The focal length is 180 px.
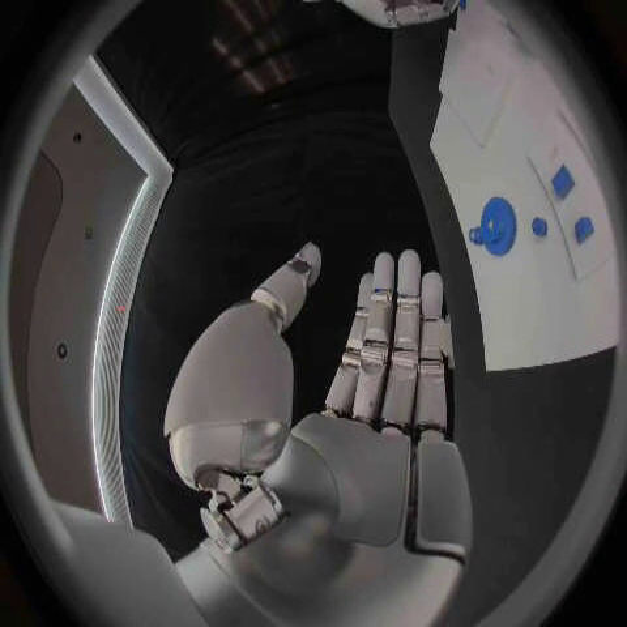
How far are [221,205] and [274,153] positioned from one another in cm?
34.3

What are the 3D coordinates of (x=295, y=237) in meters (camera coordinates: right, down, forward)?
(-0.073, -0.210, 0.605)

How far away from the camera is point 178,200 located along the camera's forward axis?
95.0 centimetres

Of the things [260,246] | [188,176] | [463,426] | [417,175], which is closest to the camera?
[463,426]

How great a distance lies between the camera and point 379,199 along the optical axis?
1.769 feet

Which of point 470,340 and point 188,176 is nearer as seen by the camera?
point 470,340

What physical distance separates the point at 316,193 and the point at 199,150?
45.97 inches

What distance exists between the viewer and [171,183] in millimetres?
1073

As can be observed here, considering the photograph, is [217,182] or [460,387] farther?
[217,182]

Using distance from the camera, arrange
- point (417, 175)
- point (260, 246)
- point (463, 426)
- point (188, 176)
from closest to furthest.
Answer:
point (463, 426) → point (417, 175) → point (260, 246) → point (188, 176)

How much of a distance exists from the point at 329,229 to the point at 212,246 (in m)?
0.55

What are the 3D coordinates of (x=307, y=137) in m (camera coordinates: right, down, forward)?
(-0.042, -0.670, 0.702)

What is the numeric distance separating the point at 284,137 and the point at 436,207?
0.81 metres

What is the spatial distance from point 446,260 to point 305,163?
0.64 m

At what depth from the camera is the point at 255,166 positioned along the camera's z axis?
2.505 feet

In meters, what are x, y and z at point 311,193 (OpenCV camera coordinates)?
(-0.019, -0.357, 0.620)

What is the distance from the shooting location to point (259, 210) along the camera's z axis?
68.4 cm

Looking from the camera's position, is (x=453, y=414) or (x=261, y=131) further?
(x=261, y=131)

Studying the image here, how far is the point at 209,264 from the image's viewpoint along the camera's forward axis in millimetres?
706

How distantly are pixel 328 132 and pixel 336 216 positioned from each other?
429mm

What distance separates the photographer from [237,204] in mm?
738

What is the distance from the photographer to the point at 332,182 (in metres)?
0.60

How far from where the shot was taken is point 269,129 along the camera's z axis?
806 millimetres
